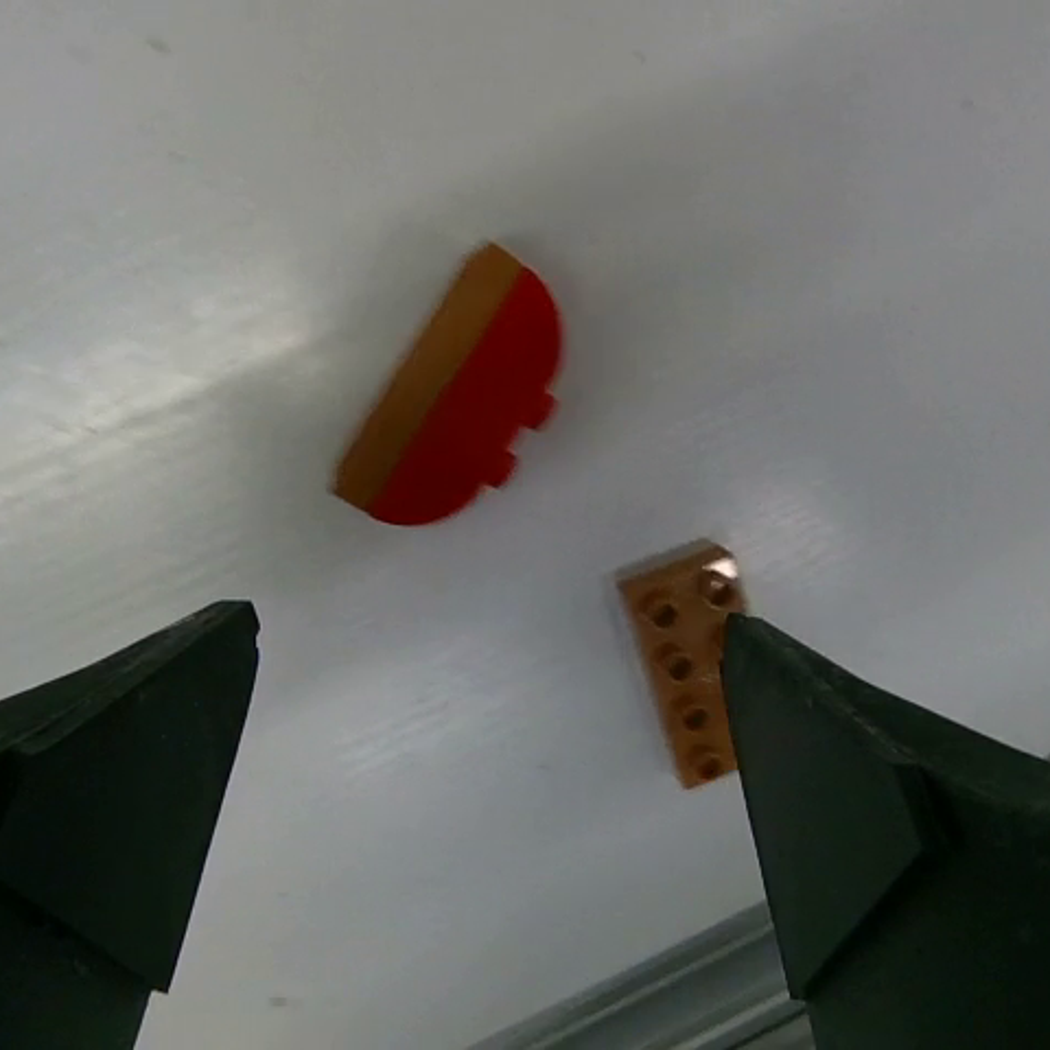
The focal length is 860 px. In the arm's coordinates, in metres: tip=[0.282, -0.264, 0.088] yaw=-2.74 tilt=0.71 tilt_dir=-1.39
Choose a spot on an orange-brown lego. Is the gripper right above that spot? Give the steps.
Orange-brown lego: at (681, 596)
Spot straight below the gripper: (441, 540)
Error right in the image ≈ 0.063 m
Error up in the image ≈ -0.015 m
Image right, in the arm's axes = (cos(yaw), sin(yaw)) = (cos(-2.74), sin(-2.74)) = (-0.920, -0.391)
Image up, in the arm's axes = (-sin(yaw), cos(yaw)) = (0.391, -0.920)
Move = error right × image right + error up × image up = 0.063 × (-0.920, -0.391) + (-0.015) × (0.391, -0.920) = (-0.064, -0.011) m
New position = tip + move = (0.282, -0.264) + (-0.064, -0.011) = (0.218, -0.275) m
Distance to move = √((-0.064)² + (-0.011)²) = 0.065 m
Lined up (within 0.02 m)? 0.065 ≥ 0.02, so no
